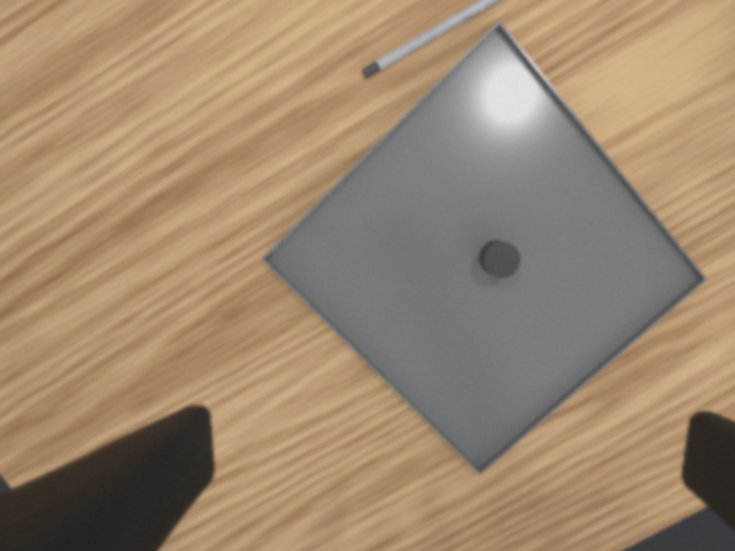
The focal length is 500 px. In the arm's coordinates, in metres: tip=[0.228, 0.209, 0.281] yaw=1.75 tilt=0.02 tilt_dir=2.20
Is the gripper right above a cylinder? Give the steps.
Cylinder: pixel (500, 259)
Spot straight below the gripper: (412, 278)
Offset right in the picture ≈ 0.065 m
Offset up in the picture ≈ 0.019 m
Picture right, in the arm's axes = (cos(yaw), sin(yaw)) = (cos(1.75), sin(1.75)) = (-0.178, 0.984)
Picture up, in the arm's axes = (-sin(yaw), cos(yaw)) = (-0.984, -0.178)
Move = offset right * picture right + offset up * picture up = 0.065 * (-0.178, 0.984) + 0.019 * (-0.984, -0.178) = (-0.030, 0.061) m
Target = tip + move = (0.228, 0.209) + (-0.030, 0.061) = (0.198, 0.270) m
Length of the move = sqrt((-0.030)^2 + 0.061^2) = 0.068 m
Lined up (within 0.02 m)? 0.068 >= 0.02, so no
